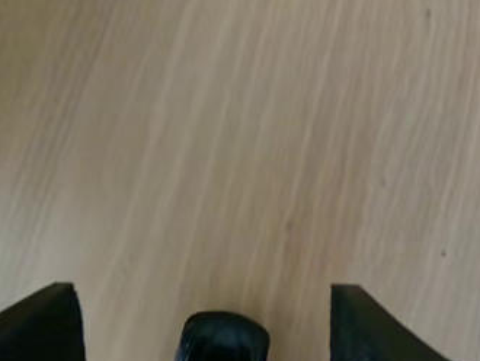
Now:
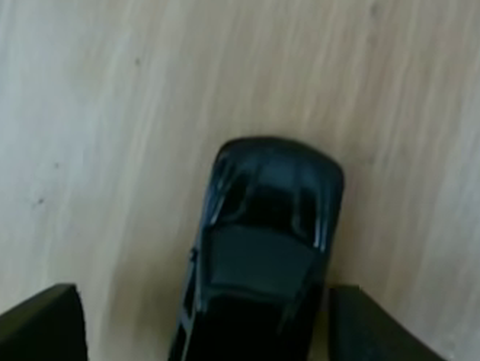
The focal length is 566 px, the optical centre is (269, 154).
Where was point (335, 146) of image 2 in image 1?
[264, 317]
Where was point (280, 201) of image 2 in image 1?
[226, 356]
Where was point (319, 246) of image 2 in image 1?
out of view
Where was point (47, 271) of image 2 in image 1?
out of view
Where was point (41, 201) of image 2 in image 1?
hidden
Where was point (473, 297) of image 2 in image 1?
out of view
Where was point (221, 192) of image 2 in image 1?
[187, 351]
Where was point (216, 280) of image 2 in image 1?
out of view
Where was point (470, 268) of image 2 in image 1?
out of view
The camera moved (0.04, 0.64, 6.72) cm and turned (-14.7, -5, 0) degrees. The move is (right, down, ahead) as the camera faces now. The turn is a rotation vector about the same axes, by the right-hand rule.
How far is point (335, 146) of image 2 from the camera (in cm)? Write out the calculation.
In image 1: (264, 317)
Lens distortion: small
Without the rotation = (264, 317) rotated by (14.7, 5, 0) degrees = (313, 168)
Disparity in x = 313 - 335 = -22 px
Pixels from centre = 313 - 269 = 44 px
Depth = (focal length * move right - pixels from centre * move ahead) / disparity = (566 * 0.04 - 44 * 6.72) / (-22) = (22.64 - 295.68) / (-22) = -273.04 / (-22) = 12.4 cm
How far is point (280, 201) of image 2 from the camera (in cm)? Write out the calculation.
In image 1: (226, 356)
Lens distortion: small
Without the rotation = (226, 356) rotated by (14.7, 5, 0) degrees = (277, 203)
Disparity in x = 277 - 280 = -3 px, too small to triangulate
Estimated depth ~ 11.2 cm
